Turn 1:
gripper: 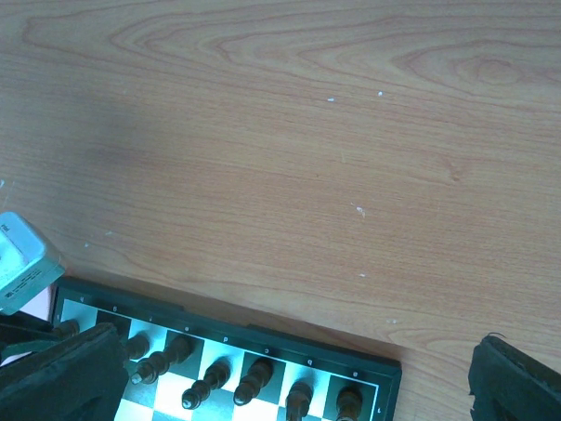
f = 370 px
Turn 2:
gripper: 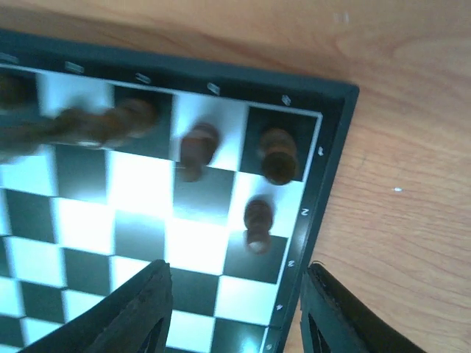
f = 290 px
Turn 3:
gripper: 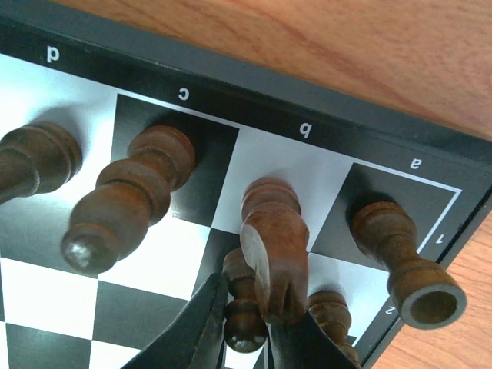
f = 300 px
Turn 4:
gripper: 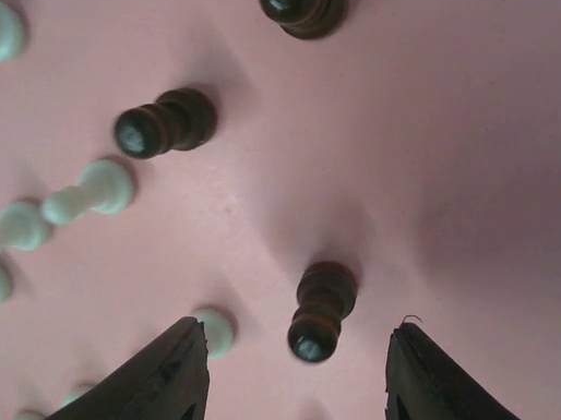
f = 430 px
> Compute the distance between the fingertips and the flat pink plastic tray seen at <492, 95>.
6.9cm.
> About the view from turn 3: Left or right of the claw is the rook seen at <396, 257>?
Right.
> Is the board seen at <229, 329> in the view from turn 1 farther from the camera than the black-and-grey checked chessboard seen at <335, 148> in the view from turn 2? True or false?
True.
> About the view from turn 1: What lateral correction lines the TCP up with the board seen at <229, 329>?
5.2cm left.
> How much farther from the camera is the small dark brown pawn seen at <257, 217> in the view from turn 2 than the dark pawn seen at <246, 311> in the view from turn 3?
5.7cm.
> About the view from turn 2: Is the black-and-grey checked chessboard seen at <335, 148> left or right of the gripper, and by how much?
4.3cm right.
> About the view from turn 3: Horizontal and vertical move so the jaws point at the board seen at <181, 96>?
1.7cm left / 5.9cm up.
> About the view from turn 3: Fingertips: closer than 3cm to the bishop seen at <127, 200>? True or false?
False.
